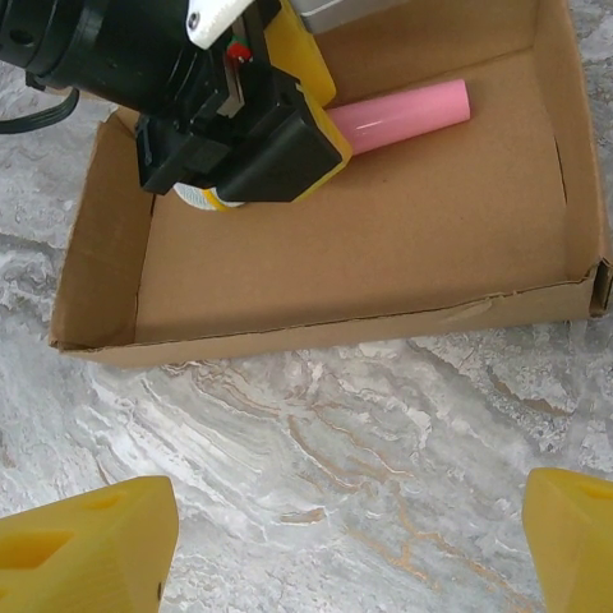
To center the pink handle on the tool axis, the gripper moves 1.5 cm right and 4.6 cm up.
The gripper's remaining advance to be level with the pink handle is 21.6 cm.
Measured along the approach axis, the fingertips are short of the box @ (468, 226) by 18.1 cm.
